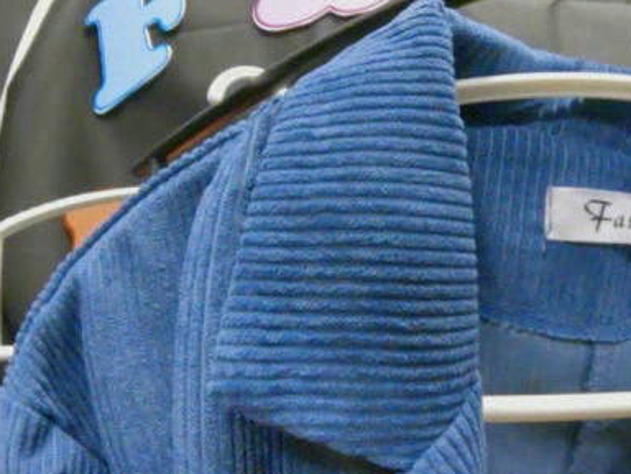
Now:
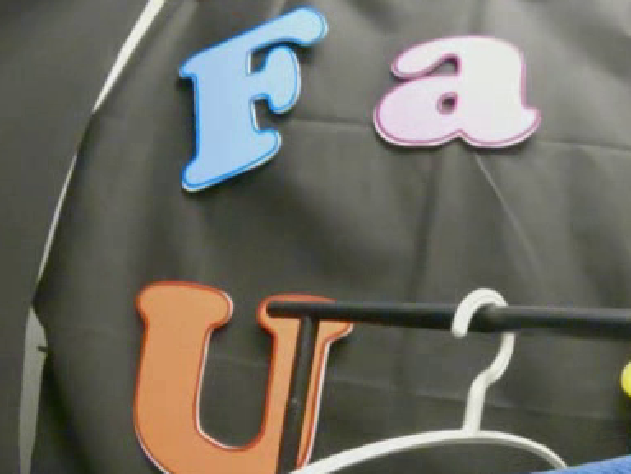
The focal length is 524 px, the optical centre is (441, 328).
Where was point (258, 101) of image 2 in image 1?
[151, 25]
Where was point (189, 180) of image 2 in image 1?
[99, 104]
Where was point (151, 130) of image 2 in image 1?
[65, 74]
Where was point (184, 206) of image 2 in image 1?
[98, 128]
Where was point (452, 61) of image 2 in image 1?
out of view
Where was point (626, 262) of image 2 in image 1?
hidden
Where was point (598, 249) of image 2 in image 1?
hidden
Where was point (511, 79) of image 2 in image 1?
out of view
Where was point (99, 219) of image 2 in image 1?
[28, 158]
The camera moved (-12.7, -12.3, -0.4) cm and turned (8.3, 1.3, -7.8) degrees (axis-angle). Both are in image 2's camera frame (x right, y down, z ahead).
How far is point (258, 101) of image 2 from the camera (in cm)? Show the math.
Same point in image 1: (151, 25)
Lens distortion: too large to triangulate
Estimated depth ≈ 66.1 cm
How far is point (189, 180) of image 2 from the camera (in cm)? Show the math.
Same point in image 1: (99, 104)
Lens distortion: too large to triangulate
Estimated depth ≈ 64.5 cm
